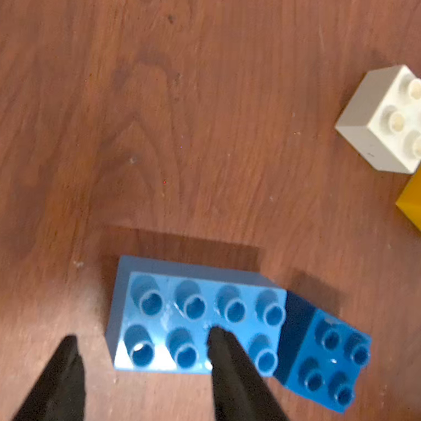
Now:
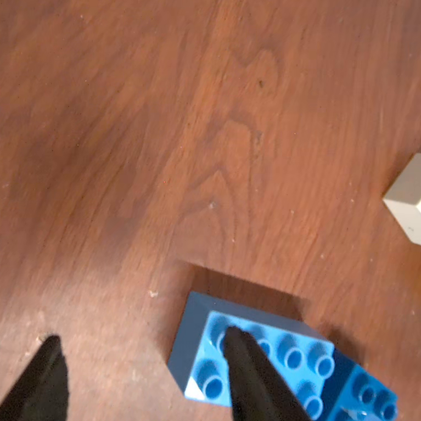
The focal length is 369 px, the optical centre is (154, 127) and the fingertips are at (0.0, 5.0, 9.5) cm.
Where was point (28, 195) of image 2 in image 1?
out of view
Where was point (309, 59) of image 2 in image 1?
out of view
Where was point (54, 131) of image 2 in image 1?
out of view
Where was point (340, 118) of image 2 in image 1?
[272, 44]
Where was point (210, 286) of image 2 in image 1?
[143, 248]
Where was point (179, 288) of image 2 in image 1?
[107, 253]
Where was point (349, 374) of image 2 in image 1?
[310, 321]
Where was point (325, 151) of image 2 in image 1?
[259, 83]
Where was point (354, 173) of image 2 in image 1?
[297, 102]
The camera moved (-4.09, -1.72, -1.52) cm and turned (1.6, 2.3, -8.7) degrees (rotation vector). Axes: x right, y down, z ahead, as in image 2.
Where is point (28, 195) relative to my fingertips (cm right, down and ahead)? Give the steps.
Match in image 1: out of view, so can't triangulate
Depth ≈ 13.5 cm
Right of the camera ≈ -4.6 cm
Down from the camera ≈ 2.3 cm
From the fingertips = (right, down, depth) - fingertips = (-4.6, 2.3, 13.5) - (0.0, 5.0, 9.5) = (-4.6, -2.7, 4.0) cm
Would closing now pinch that exact spot? no
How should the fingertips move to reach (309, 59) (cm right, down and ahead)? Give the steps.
Match in image 1: out of view, so can't triangulate
Depth ≈ 17.0 cm
Right of the camera ≈ 7.1 cm
Down from the camera ≈ -2.9 cm
From the fingertips = (right, down, depth) - fingertips = (7.1, -2.9, 17.0) - (0.0, 5.0, 9.5) = (7.1, -7.9, 7.5) cm
Would closing now pinch that exact spot? no
